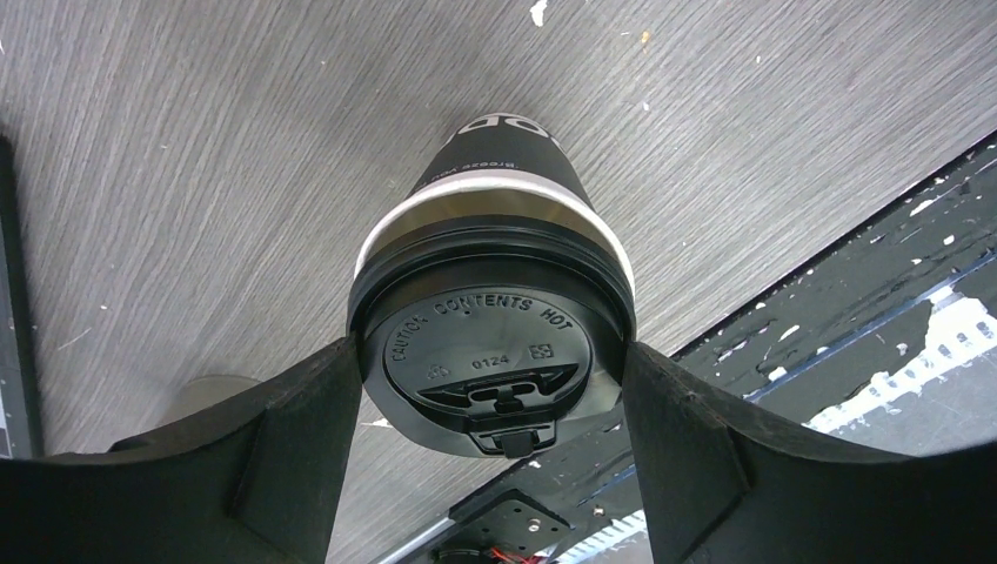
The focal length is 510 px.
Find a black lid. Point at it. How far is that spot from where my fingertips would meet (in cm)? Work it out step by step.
Where the fingertips would meet: at (489, 346), depth ≈ 14.9 cm
Black lid: at (493, 300), depth ≈ 12.7 cm
Forward = object depth - fingertip depth = 12.7 - 14.9 = -2.2 cm
Right of the fingertips ≈ 0.1 cm
Down from the fingertips ≈ -1.4 cm
Straight-line distance = √(forward² + right² + down²) = √((-2.2)² + 0.1² + (-1.4)²) = 2.6 cm
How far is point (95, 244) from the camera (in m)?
0.285
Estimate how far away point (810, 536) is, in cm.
6.0
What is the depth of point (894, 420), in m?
0.336
